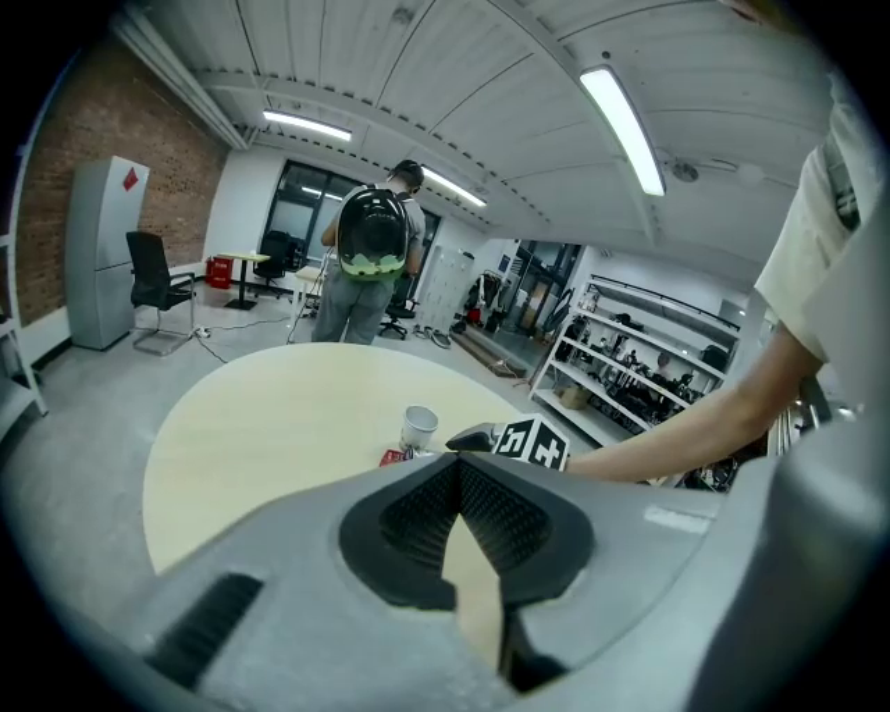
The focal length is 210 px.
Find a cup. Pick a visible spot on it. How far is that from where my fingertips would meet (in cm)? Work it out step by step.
Where the fingertips would meet: at (468, 450), depth ~ 11.0 cm
Cup: at (415, 434), depth ~ 37.2 cm
Forward = object depth - fingertip depth = 37.2 - 11.0 = 26.2 cm
Right of the fingertips ~ -8.0 cm
Down from the fingertips ~ 9.7 cm
Straight-line distance = sqrt(forward**2 + right**2 + down**2) = sqrt(26.2**2 + (-8.0)**2 + 9.7**2) = 29.1 cm
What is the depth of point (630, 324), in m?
2.20
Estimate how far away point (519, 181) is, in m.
2.53
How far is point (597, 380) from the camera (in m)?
2.71
